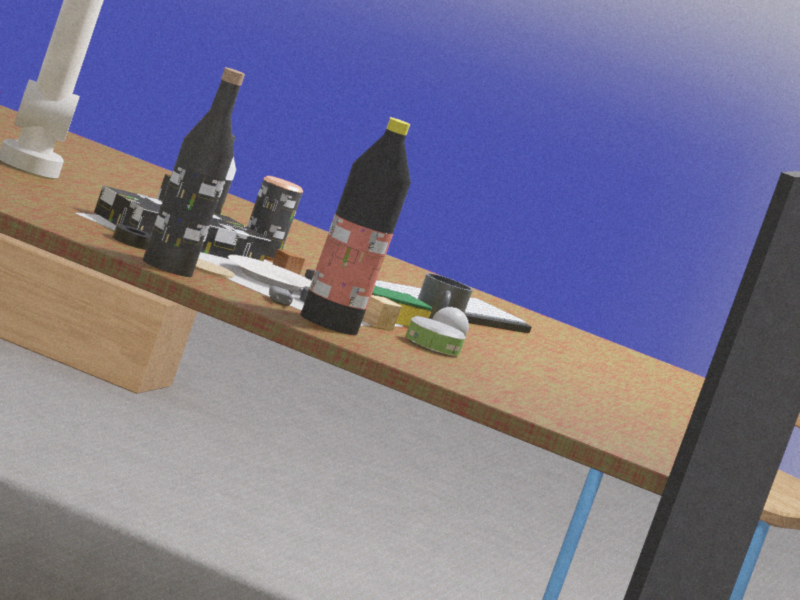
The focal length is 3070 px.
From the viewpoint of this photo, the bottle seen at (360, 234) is 4.4 m away.
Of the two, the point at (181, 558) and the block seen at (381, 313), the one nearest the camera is the block seen at (381, 313).
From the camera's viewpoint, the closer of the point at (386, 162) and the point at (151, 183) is the point at (386, 162).
